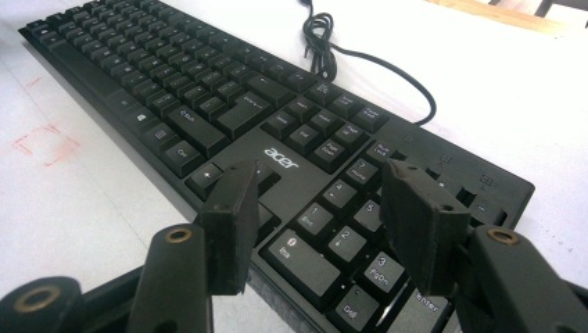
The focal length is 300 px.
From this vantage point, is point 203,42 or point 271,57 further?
point 203,42

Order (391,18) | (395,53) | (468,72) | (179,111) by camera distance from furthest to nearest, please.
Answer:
(391,18) → (395,53) → (468,72) → (179,111)

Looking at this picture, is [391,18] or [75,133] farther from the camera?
[391,18]

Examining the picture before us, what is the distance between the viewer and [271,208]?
15.0 centimetres

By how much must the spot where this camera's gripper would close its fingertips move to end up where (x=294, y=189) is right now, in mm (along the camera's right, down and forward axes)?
(-8, 3, 45)

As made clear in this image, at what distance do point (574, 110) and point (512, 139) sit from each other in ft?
0.224

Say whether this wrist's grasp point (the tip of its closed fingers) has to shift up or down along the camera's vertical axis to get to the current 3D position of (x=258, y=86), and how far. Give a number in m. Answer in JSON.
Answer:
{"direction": "up", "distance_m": 0.064}

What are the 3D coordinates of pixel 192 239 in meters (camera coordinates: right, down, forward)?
(-0.022, 0.016, 0.067)

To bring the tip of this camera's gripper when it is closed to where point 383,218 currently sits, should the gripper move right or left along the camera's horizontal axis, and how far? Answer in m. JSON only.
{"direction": "right", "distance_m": 0.021}

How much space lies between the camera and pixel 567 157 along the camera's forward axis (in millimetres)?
195

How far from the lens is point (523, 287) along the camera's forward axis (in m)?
0.053

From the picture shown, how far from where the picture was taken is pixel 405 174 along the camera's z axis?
9.0cm

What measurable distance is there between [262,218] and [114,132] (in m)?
0.139

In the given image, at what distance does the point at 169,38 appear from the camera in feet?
0.860

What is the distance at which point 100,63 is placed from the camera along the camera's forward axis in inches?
9.55

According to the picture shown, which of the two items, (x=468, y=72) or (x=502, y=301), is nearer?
(x=502, y=301)

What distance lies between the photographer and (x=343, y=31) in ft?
1.013

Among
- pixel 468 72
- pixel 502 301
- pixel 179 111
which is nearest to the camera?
pixel 502 301

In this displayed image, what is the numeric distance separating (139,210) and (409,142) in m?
0.160

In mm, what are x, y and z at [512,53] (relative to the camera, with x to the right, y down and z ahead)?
(207, -107, 281)

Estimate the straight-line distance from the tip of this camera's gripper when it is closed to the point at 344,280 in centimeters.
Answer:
4.4

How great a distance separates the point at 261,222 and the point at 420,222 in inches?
3.23

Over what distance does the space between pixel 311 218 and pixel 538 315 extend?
99mm

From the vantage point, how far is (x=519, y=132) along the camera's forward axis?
0.691ft

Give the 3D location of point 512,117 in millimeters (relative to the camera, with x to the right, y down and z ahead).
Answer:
(163, -37, 221)

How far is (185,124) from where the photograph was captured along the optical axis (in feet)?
0.616

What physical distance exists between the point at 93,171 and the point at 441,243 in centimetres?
20.1
